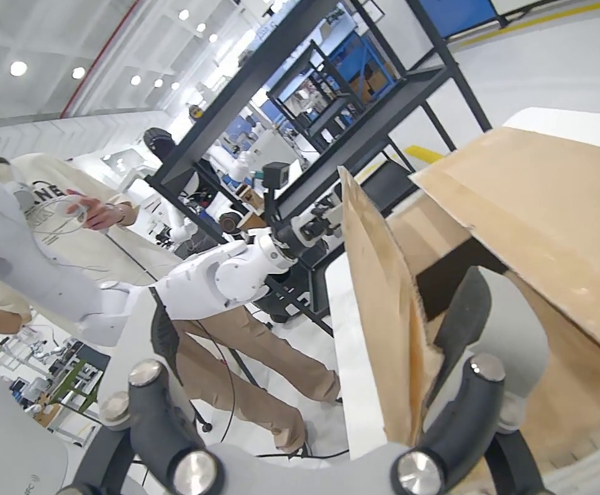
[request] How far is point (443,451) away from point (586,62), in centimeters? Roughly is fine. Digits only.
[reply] 251
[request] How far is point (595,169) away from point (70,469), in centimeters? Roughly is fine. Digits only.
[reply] 68
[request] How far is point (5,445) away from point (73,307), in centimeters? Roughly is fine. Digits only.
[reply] 25
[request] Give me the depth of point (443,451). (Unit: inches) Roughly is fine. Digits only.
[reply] 2
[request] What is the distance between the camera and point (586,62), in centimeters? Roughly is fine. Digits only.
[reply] 154
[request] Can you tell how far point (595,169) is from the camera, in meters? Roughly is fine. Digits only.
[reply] 0.20
